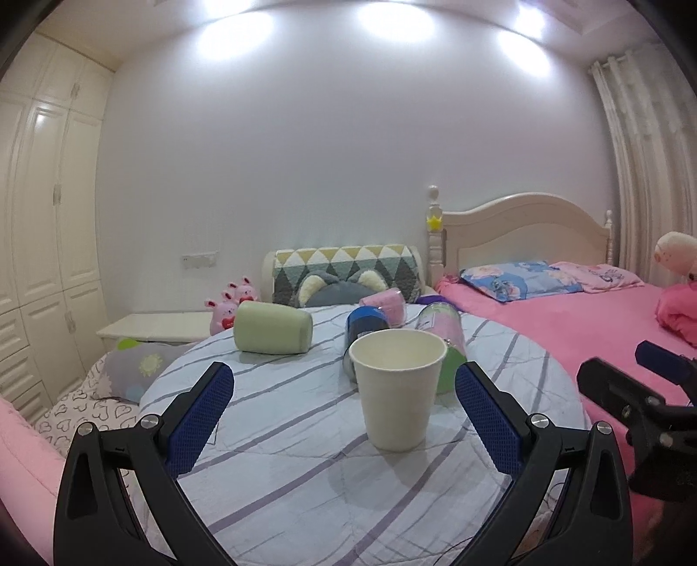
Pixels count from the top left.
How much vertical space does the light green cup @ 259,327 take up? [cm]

around 6.6 cm

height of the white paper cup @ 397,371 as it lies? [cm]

around 8.2 cm

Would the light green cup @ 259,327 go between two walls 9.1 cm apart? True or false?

true

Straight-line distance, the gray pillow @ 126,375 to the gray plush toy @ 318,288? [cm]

around 93.2 cm

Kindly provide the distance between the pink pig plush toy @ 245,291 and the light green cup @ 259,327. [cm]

around 68.8 cm

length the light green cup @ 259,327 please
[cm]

around 11.3 cm

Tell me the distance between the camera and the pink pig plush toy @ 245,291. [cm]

around 99.3 cm

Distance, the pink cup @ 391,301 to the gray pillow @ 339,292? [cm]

around 61.3 cm

